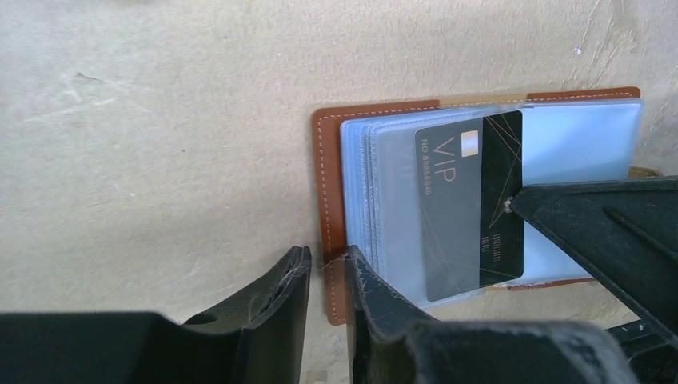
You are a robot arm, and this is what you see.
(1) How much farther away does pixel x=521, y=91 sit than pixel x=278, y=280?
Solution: 6.2cm.
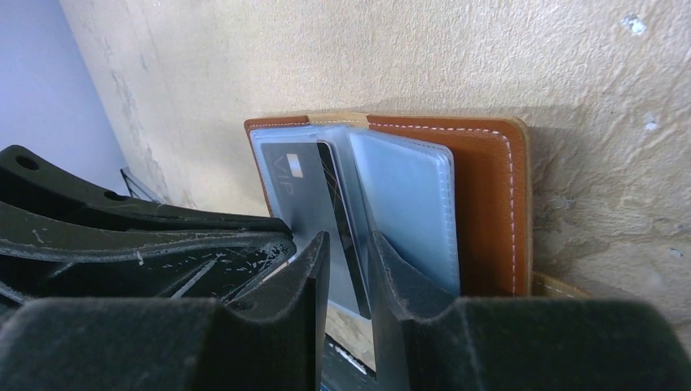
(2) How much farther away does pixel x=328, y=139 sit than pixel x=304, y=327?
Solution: 5.9cm.
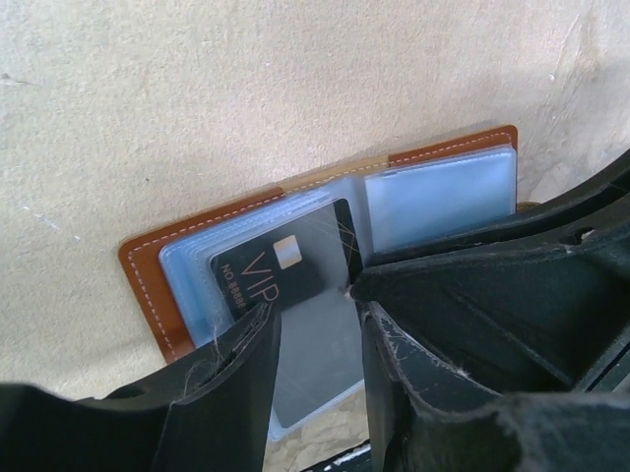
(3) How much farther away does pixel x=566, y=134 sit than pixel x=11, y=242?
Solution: 8.7cm.
